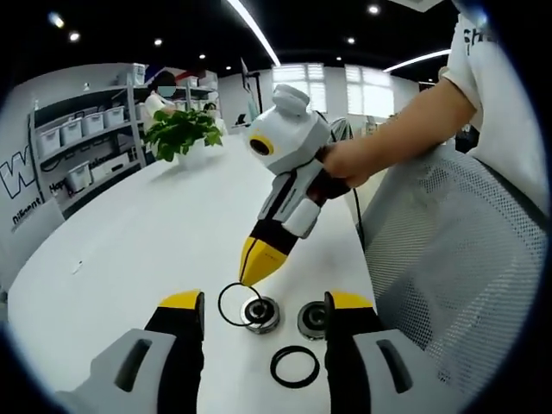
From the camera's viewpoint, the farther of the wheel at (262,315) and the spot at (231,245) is the spot at (231,245).
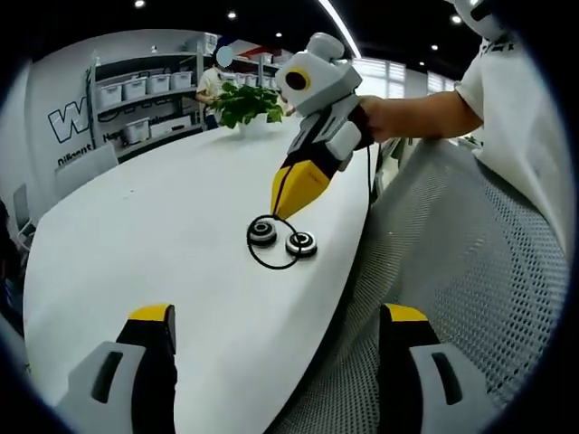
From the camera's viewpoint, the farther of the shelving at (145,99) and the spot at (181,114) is the spot at (181,114).
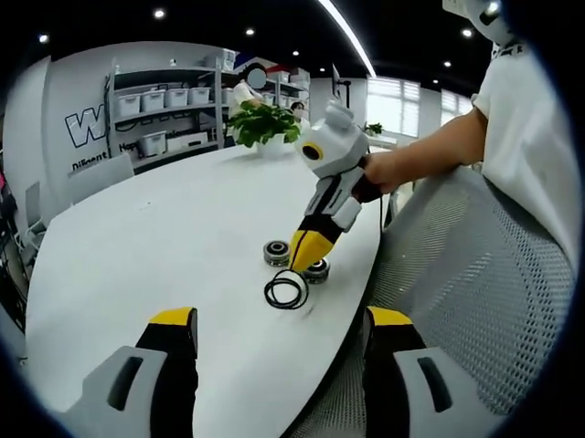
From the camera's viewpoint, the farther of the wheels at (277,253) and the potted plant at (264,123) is the potted plant.
